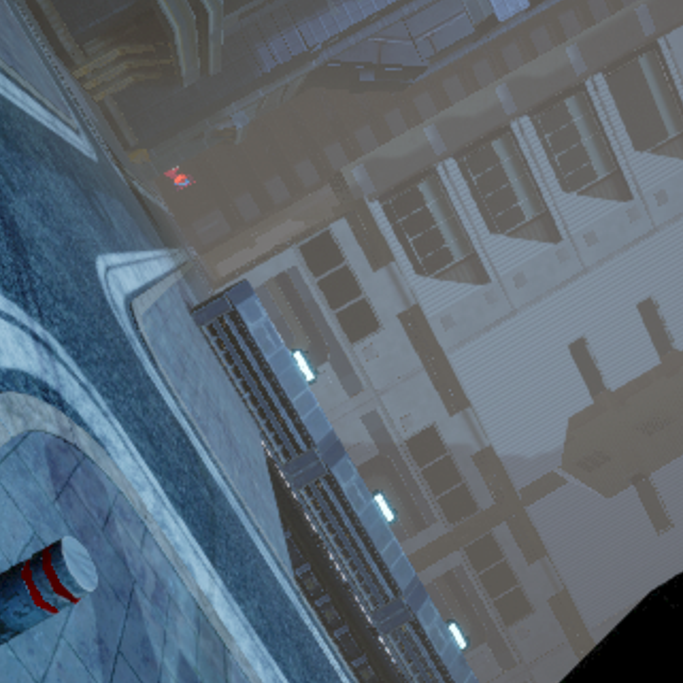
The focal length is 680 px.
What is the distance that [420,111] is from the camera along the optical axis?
60.7 meters

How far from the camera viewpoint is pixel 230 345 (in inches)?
805

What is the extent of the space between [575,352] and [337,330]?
59.4 ft

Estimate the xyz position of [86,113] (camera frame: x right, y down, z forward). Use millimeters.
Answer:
(-9055, -8007, 23852)

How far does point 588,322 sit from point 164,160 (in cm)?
3181

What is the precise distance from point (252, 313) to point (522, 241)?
107 ft

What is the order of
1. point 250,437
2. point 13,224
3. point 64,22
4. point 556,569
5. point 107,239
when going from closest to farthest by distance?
point 13,224, point 107,239, point 250,437, point 64,22, point 556,569

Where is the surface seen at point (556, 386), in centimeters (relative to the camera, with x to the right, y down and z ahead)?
(1578, 338, 5099)

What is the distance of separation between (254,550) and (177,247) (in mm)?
26398

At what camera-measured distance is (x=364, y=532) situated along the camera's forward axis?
22203 millimetres

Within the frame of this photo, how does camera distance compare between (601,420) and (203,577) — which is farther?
(601,420)

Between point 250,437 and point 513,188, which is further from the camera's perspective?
point 513,188

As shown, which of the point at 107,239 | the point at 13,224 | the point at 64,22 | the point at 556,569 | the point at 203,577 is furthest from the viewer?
the point at 556,569

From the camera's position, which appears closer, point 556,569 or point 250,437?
point 250,437

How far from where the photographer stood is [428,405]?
4926 cm

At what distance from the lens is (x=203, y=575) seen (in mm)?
6266

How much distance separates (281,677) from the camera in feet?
22.8

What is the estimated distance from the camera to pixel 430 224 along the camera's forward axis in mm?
48193

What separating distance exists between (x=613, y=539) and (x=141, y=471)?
179ft

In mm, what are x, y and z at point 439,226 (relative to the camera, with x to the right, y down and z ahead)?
(6774, -7987, 48311)

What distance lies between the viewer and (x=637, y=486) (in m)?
53.6

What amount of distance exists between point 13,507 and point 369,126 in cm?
5999

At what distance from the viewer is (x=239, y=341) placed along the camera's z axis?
2050cm
